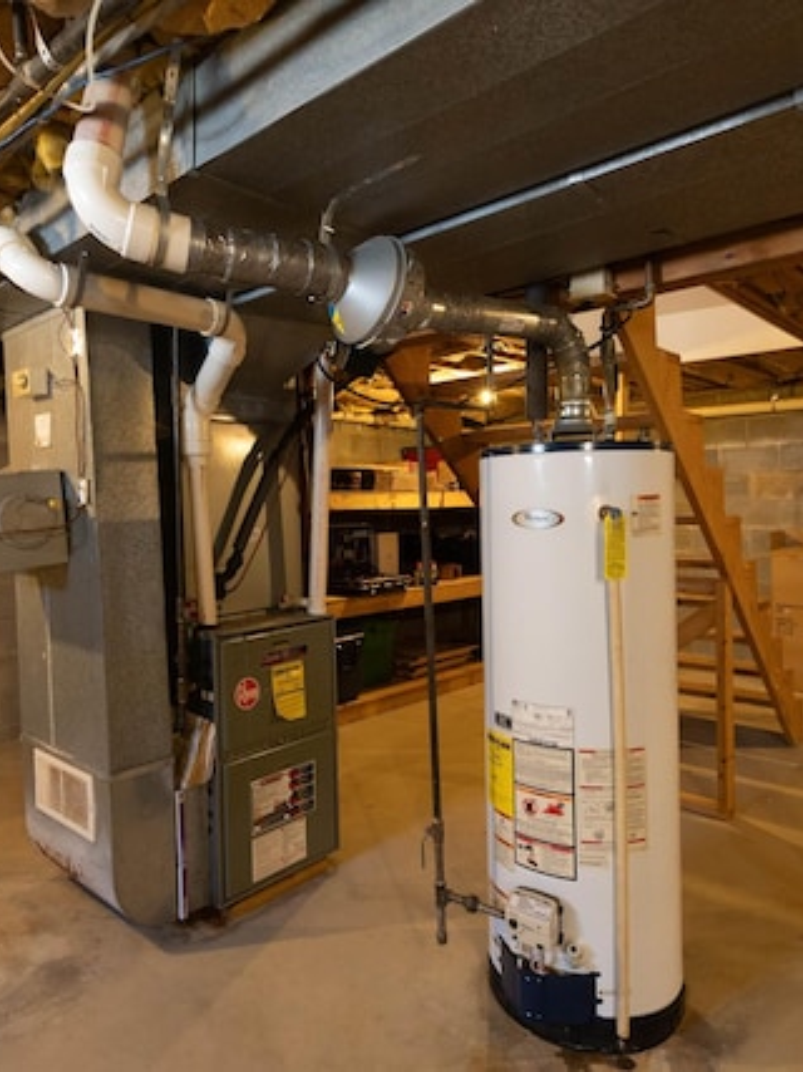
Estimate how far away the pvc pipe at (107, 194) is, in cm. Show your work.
Edges: (91, 81), (181, 274)
Actual span: about 39.4 cm
Apparent span = sqrt((181 - 91)^2 + (274 - 81)^2) = 213 px
Focal length: about 750 px
Distance from the camera = focal length * actual span / apparent span = 750 * 39.4 / 213 = 138.7 cm
